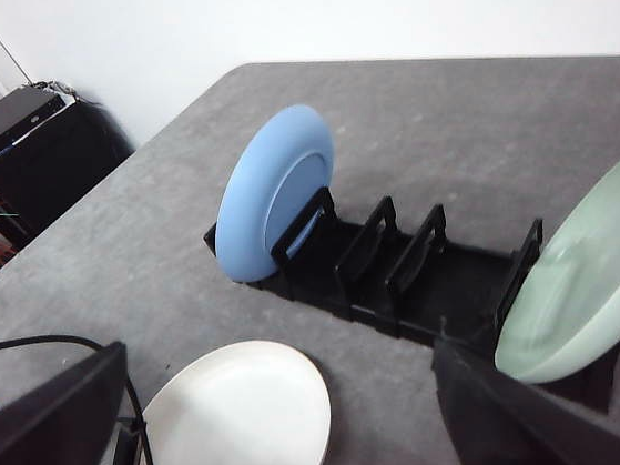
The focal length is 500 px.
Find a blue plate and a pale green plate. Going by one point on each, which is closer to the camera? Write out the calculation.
Blue plate: pixel (285, 164), depth ≈ 47.1 cm
Pale green plate: pixel (563, 321), depth ≈ 39.4 cm
Comparison: 39.4 < 47.1
Closer: pale green plate
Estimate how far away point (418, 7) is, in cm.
77.0
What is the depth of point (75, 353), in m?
0.642
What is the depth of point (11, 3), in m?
1.653
